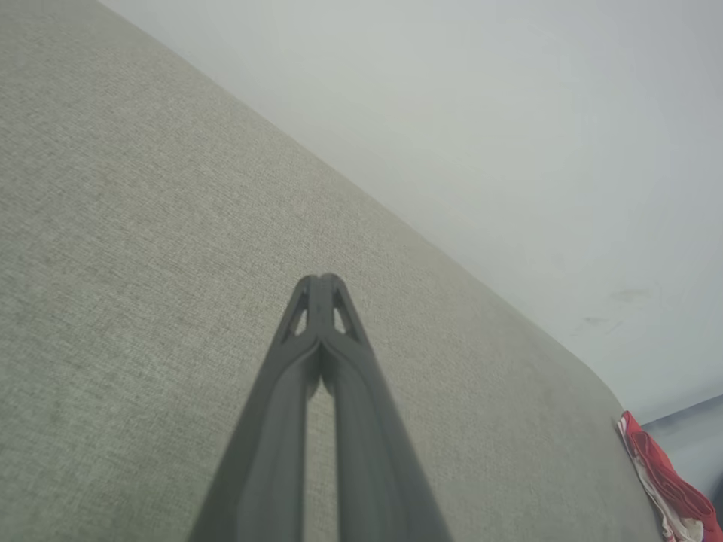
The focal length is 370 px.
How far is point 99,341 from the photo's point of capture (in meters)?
0.159

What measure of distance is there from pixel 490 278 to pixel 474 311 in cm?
40.3

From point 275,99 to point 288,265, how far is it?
0.456 metres

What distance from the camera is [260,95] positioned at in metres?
0.606

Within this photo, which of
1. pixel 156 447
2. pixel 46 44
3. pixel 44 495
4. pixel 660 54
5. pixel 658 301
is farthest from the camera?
pixel 658 301

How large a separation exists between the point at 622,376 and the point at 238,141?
110.2cm

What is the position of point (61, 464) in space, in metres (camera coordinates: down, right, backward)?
(0.074, -0.114, -0.130)

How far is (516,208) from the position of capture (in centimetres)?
71.4

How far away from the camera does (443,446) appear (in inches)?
10.46

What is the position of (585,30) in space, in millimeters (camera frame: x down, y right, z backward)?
(-354, 330, -533)

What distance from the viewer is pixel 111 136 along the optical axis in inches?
9.11

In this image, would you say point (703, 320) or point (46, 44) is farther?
point (703, 320)

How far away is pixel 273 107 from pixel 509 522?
0.635 meters

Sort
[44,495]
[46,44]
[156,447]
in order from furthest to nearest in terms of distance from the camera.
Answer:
[46,44], [156,447], [44,495]

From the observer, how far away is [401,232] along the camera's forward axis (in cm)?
45.3

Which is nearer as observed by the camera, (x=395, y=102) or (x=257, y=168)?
(x=257, y=168)

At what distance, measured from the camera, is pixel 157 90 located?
0.989 feet

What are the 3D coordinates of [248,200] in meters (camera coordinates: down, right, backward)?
(-0.056, -0.089, -0.285)

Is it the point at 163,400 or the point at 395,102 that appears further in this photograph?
the point at 395,102

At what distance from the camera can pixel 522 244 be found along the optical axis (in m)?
0.763

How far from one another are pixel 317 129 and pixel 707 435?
4.077 ft

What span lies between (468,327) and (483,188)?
14.89 inches

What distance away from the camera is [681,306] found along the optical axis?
2.753 feet
